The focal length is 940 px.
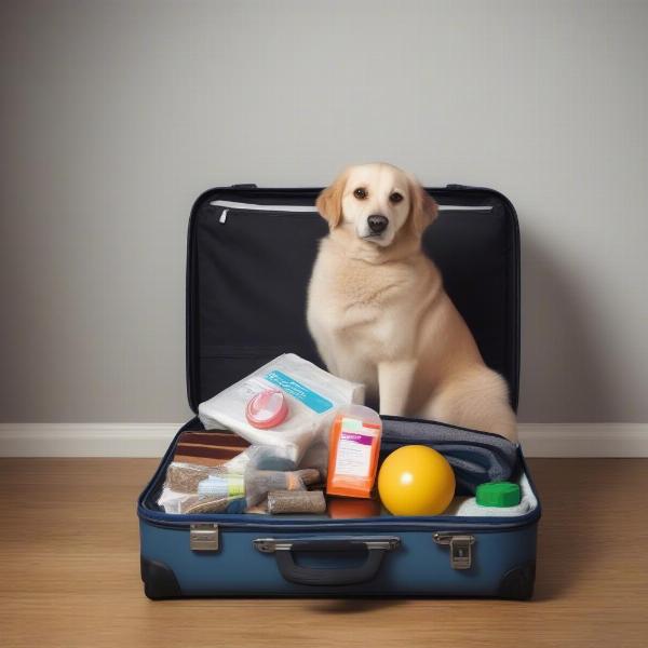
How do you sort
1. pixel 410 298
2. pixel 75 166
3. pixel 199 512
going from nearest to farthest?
pixel 199 512
pixel 410 298
pixel 75 166

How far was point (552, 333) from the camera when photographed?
1.96m

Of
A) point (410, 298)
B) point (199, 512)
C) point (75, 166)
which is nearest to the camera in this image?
point (199, 512)

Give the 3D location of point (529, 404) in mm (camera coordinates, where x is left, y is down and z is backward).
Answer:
(-438, 171, -1991)

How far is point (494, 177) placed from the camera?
1.90 meters

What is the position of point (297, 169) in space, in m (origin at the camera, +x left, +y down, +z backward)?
(0.05, -0.31, -1.90)

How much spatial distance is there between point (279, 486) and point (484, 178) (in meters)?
0.85

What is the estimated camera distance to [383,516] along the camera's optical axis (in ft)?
4.18

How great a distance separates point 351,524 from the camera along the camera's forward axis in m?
1.26

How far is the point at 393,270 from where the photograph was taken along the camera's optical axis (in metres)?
1.61

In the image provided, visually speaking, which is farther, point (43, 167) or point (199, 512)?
point (43, 167)

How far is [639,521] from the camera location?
5.32 feet

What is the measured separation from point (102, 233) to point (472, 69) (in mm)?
825

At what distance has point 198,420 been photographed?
5.52 feet

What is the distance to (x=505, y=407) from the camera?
65.4 inches

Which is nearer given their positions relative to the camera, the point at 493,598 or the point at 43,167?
the point at 493,598

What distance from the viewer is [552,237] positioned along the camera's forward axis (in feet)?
6.33

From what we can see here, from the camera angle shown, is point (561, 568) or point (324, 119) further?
point (324, 119)

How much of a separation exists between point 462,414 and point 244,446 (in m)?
0.40

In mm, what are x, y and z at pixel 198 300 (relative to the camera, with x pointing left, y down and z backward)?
(238, -44, -1772)

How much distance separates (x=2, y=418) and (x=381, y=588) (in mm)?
1071

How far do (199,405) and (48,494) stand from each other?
364 mm

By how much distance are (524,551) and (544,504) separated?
45cm
